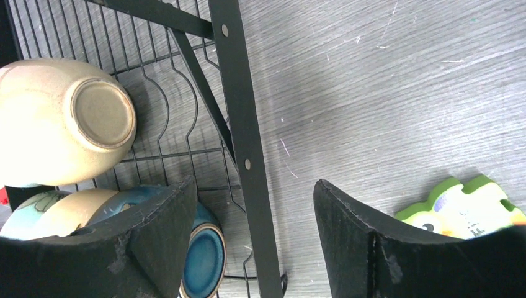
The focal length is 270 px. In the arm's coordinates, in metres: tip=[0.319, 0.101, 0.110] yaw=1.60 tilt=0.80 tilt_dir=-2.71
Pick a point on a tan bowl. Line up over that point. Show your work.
Tan bowl: at (66, 217)
Going straight down, the gripper lands at: (297, 157)
Offset right in the image ≈ -0.168 m
Offset up in the image ≈ -0.045 m
Image right, in the arm's axes = (cos(yaw), sin(yaw)) = (cos(1.60), sin(1.60)) = (-0.029, 1.000)
Image up, in the arm's axes = (-sin(yaw), cos(yaw)) = (-1.000, -0.029)
Move = offset right · image right + offset up · image up = -0.168 · (-0.029, 1.000) + (-0.045) · (-1.000, -0.029) = (0.050, -0.167) m
New position = tip + move = (0.319, 0.101) + (0.050, -0.167) = (0.369, -0.066) m
Distance to move = √(0.050² + (-0.167)²) = 0.174 m
Lined up already (within 0.02 m)? 0.174 ≥ 0.02, so no
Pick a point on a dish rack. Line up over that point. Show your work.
Dish rack: at (174, 66)
Going straight down, the gripper lands at: (297, 157)
Offset right in the image ≈ -0.124 m
Offset up in the image ≈ 0.085 m
Image right, in the arm's axes = (cos(yaw), sin(yaw)) = (cos(1.60), sin(1.60)) = (-0.029, 1.000)
Image up, in the arm's axes = (-sin(yaw), cos(yaw)) = (-1.000, -0.029)
Move = offset right · image right + offset up · image up = -0.124 · (-0.029, 1.000) + 0.085 · (-1.000, -0.029) = (-0.081, -0.126) m
New position = tip + move = (0.319, 0.101) + (-0.081, -0.126) = (0.238, -0.025) m
Distance to move = √((-0.081)² + (-0.126)²) = 0.150 m
Lined up already (within 0.02 m)? 0.150 ≥ 0.02, so no
